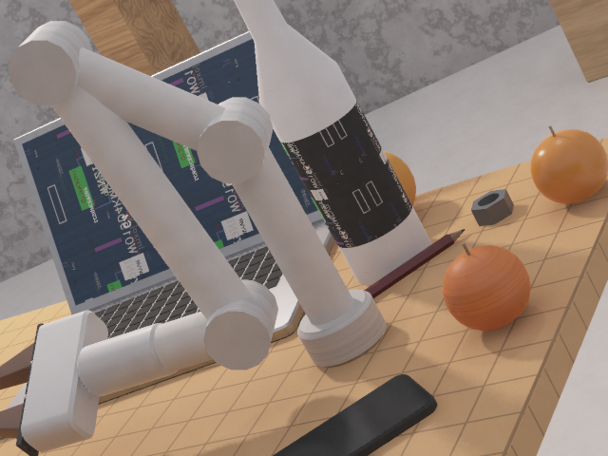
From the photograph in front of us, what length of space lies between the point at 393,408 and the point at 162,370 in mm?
214

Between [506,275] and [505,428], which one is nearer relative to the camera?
[505,428]

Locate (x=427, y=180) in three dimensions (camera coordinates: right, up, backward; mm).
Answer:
(322, 125, -3732)

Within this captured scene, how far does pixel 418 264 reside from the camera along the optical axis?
1.245 m

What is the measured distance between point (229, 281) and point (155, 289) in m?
0.421

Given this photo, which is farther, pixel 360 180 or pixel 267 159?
pixel 360 180

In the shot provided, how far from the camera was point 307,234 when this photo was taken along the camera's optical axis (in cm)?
112.9

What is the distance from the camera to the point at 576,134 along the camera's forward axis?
3.887ft

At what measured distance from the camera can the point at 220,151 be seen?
3.576 ft

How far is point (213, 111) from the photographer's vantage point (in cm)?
109.9

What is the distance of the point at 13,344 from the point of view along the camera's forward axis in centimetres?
163.6

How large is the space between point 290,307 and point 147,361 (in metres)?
0.186

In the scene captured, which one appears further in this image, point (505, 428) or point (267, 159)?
point (267, 159)

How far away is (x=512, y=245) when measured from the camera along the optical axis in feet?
3.918

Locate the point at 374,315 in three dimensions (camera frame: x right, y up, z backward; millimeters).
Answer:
(57, -71, -1152)

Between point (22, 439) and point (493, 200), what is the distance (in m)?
0.458

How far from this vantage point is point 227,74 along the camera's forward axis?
4.877 feet
